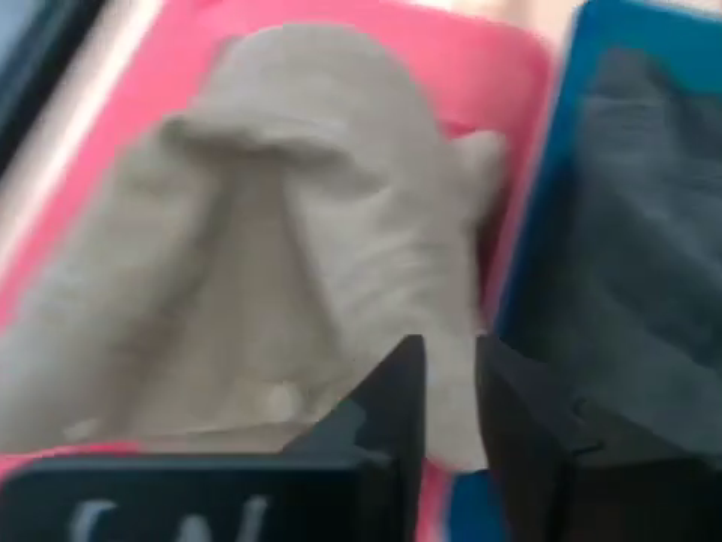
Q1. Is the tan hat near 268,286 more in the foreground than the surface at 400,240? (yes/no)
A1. No

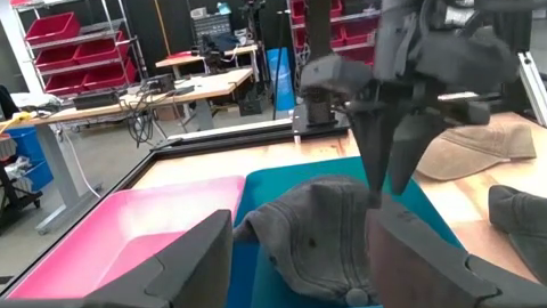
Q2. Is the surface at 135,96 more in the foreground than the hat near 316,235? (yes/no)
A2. No

